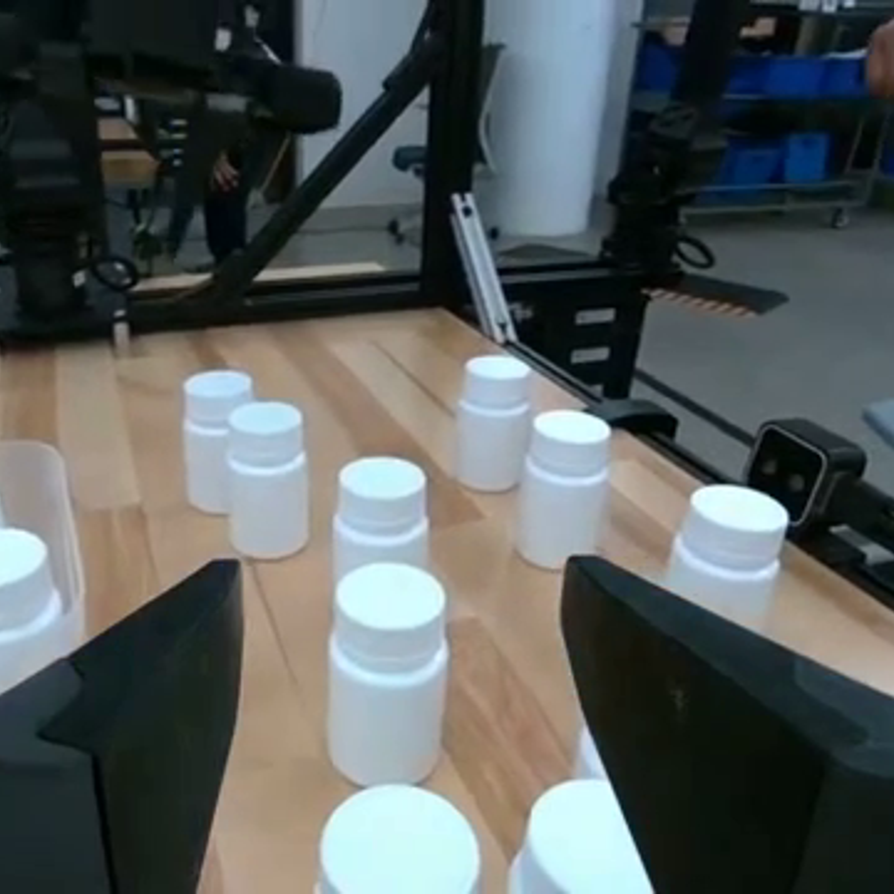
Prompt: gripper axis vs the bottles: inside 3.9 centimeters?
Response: No

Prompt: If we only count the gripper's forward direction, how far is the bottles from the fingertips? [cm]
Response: 11.9 centimeters

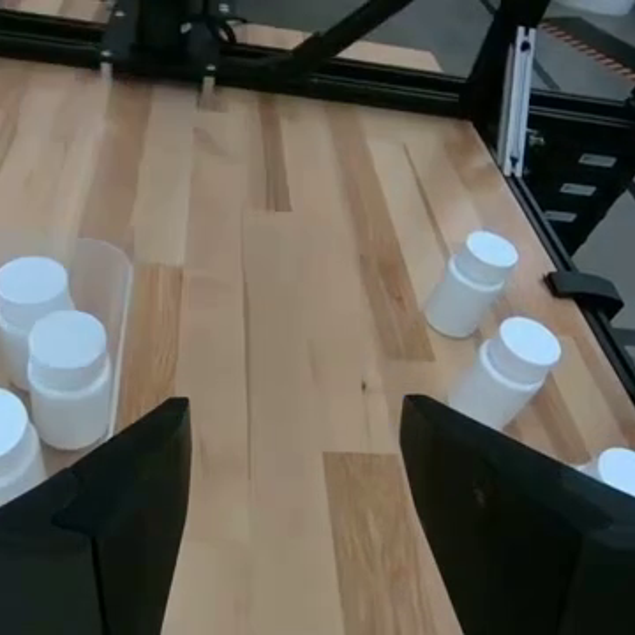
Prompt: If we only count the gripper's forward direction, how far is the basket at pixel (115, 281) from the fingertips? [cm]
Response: 21.6 centimeters

